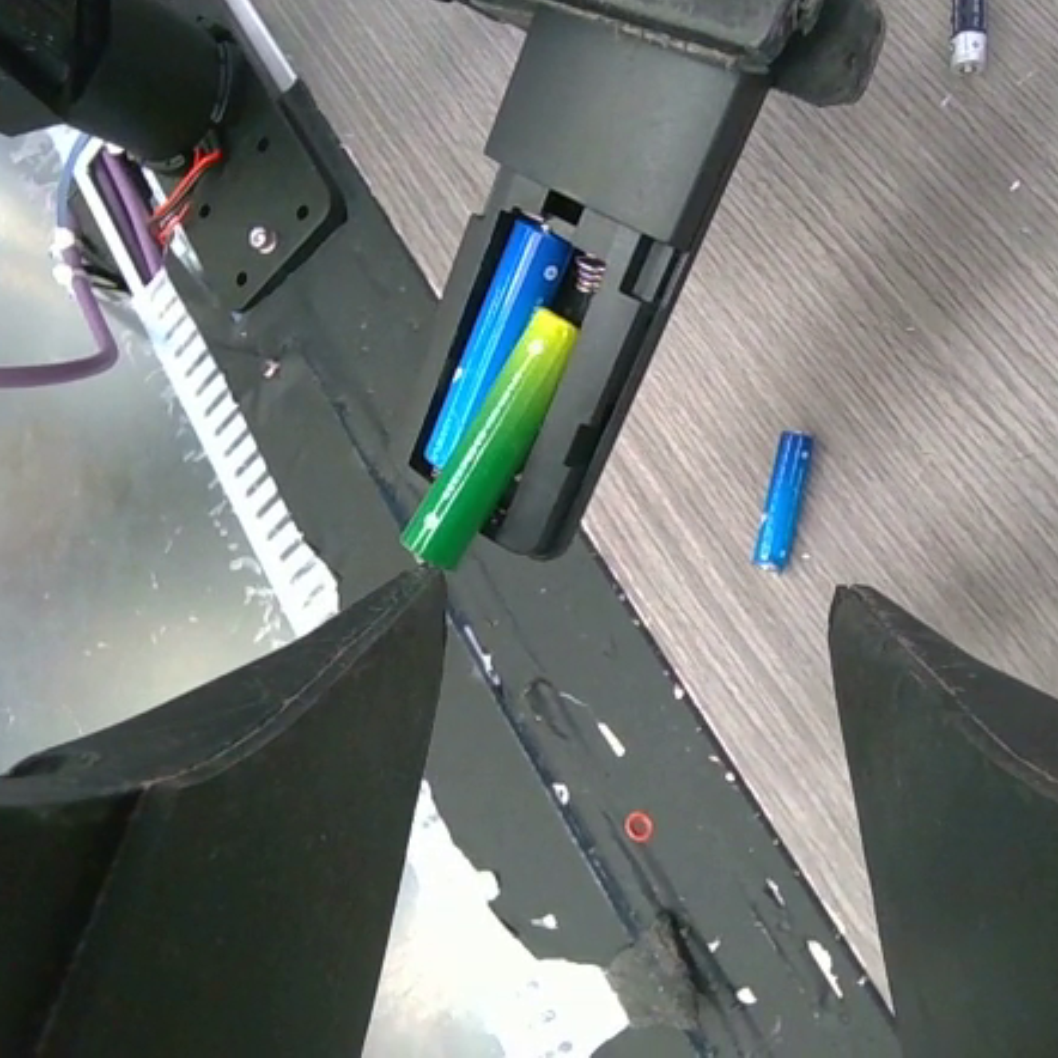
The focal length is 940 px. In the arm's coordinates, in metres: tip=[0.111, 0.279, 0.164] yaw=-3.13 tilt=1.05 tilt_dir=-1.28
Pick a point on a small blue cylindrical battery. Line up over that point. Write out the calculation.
Small blue cylindrical battery: pixel (534, 262)
Going straight down, the gripper lands at: (853, 592)
Gap right in the image ≈ -0.009 m
Gap up in the image ≈ 0.050 m
Image right, in the arm's axes = (cos(yaw), sin(yaw)) = (cos(-3.13), sin(-3.13)) = (-1.000, -0.012)
Image up, in the arm's axes = (-sin(yaw), cos(yaw)) = (0.012, -1.000)
Move = gap right · image right + gap up · image up = -0.009 · (-1.000, -0.012) + 0.050 · (0.012, -1.000) = (0.010, -0.050) m
New position = tip + move = (0.111, 0.279) + (0.010, -0.050) = (0.121, 0.229) m
Length of the move = √(0.010² + (-0.050)²) = 0.051 m
Lined up before moving (within 0.02 m)? 0.051 ≥ 0.02, so no
